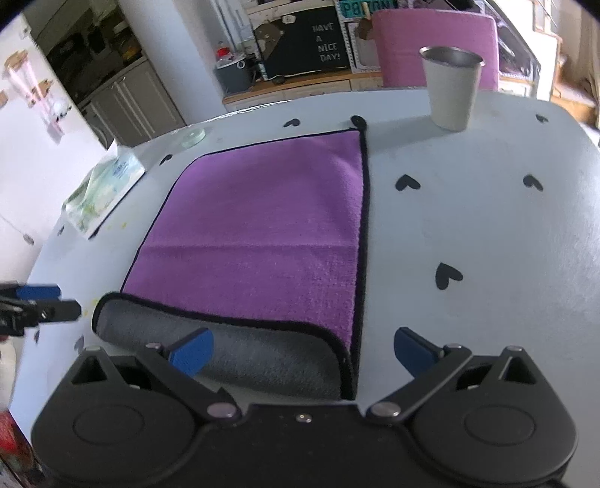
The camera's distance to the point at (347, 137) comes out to 34.0 centimetres.
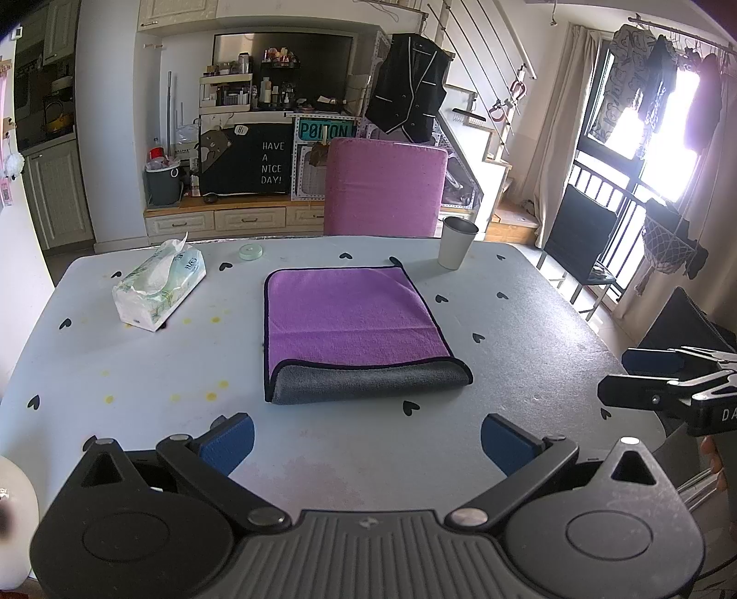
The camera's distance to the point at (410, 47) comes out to 149.6 centimetres.
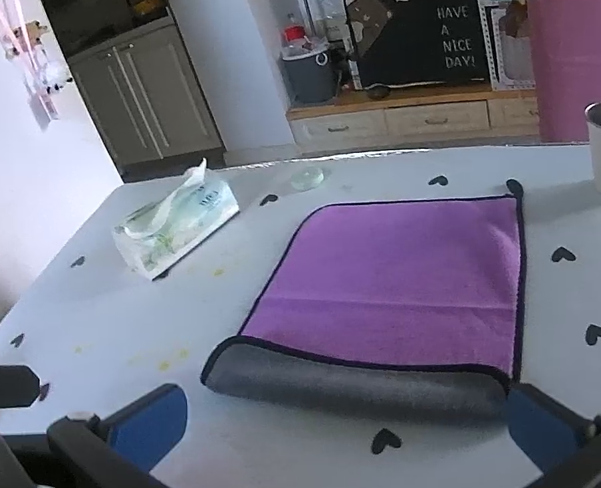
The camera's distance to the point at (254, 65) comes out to 236.8 centimetres.
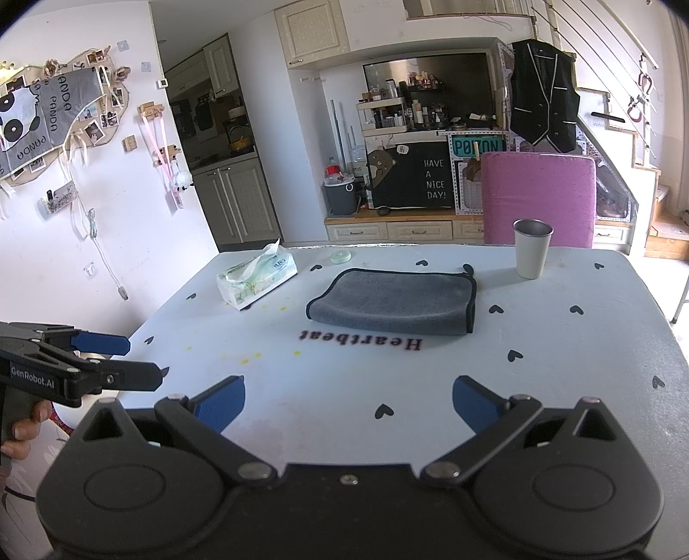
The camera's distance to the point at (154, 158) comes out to 109.8 centimetres.
